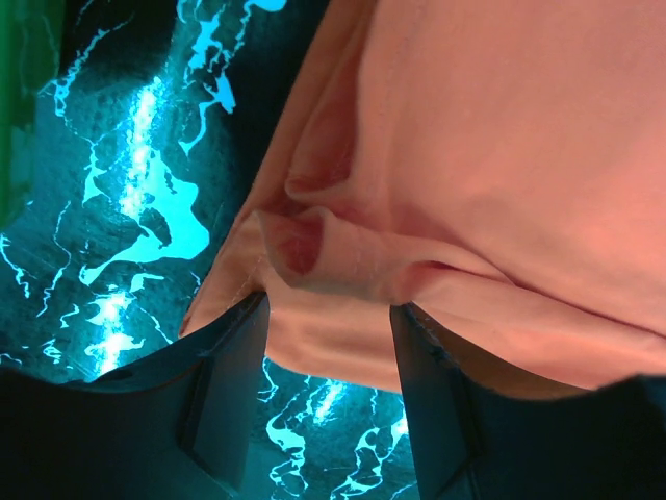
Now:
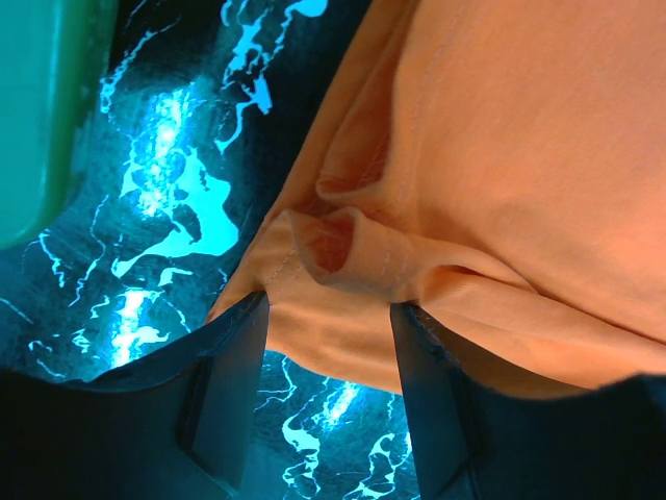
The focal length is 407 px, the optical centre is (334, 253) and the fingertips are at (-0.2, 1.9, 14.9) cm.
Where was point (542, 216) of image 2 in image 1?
[514, 208]
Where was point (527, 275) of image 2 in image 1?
[502, 267]
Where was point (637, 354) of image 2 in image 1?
[612, 339]
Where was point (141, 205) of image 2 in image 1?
[105, 211]
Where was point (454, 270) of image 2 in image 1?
[429, 265]
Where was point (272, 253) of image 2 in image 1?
[245, 254]
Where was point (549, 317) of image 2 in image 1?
[526, 307]
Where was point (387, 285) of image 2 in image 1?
[361, 284]
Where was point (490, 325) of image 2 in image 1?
[468, 318]
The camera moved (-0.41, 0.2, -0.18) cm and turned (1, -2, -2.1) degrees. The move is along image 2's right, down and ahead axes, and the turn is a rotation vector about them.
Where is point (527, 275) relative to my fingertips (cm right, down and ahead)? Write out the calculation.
In image 1: (502, 267)
Lens distortion: small
With the camera's turn undone = (502, 267) rotated by (-1, 2, 2.1) degrees = (518, 281)
Shift in x = 518 - 527 = -9 px, too small to triangulate
Depth ≈ 15.2 cm
Right of the camera = (x - centre x) * depth / focal length = (527 - 334) * 15.2 / 407 = 7.2 cm
Down from the camera = (y - centre y) * depth / focal length = (275 - 253) * 15.2 / 407 = 0.8 cm
Offset = (right, down, depth) - fingertips = (7.2, 0.8, 15.2) - (-0.2, 1.9, 14.9) = (7.4, -1.1, 0.3) cm
Between the fingers? no
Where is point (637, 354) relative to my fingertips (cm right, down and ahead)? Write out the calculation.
In image 1: (612, 339)
Lens distortion: small
With the camera's turn undone = (612, 339) rotated by (-1, 2, 2.1) degrees = (631, 359)
Shift in x = 631 - 637 = -6 px, too small to triangulate
Depth ≈ 17.5 cm
Right of the camera ≈ 13.2 cm
Down from the camera ≈ 4.4 cm
Offset = (right, down, depth) - fingertips = (13.2, 4.4, 17.5) - (-0.2, 1.9, 14.9) = (13.4, 2.5, 2.6) cm
Between the fingers? no
